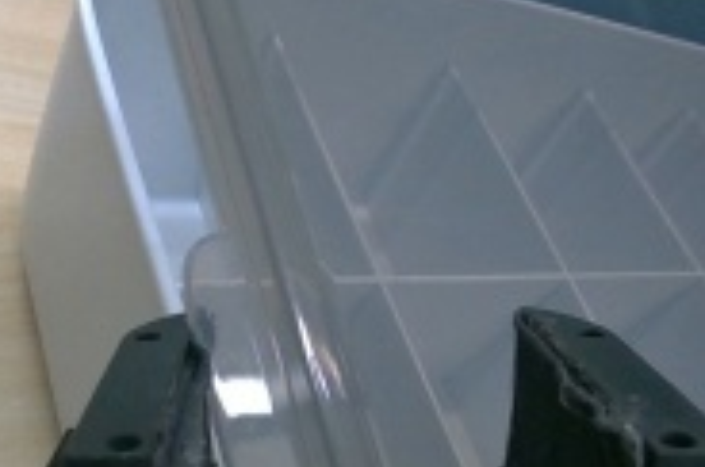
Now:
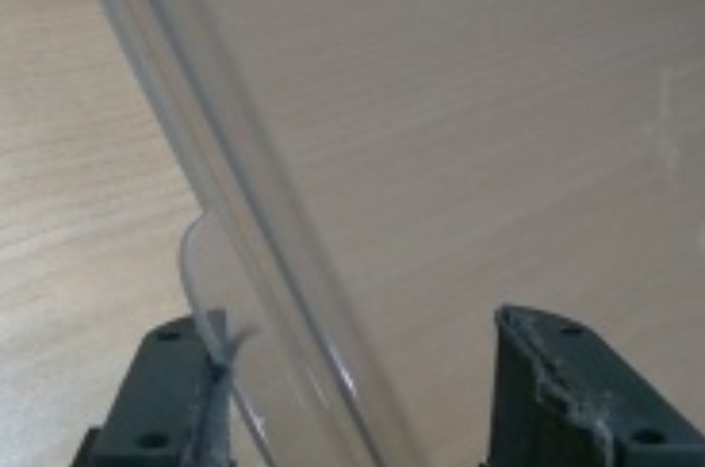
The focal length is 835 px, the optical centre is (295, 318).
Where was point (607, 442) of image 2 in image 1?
on the gripper
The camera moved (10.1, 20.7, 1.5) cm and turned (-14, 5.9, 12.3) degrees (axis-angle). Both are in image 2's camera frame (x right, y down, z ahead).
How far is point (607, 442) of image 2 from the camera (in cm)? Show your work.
In image 1: it moves with the camera, so can't triangulate
Estimated depth ≈ 7.2 cm
